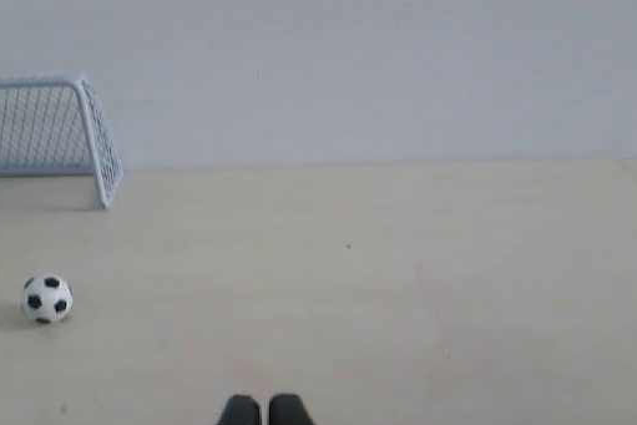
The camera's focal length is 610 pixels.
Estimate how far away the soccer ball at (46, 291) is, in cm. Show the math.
True size ≈ 3.6 cm
Opposite edges: (46, 273), (46, 323)
Size in pixels = 323 - 273 = 50 px
Distance = focal length · true size / size in pixels = 610 · 3.6 / 50 = 43.9 cm
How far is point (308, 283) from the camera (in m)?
0.489
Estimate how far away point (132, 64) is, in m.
0.615
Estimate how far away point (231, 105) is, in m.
0.638
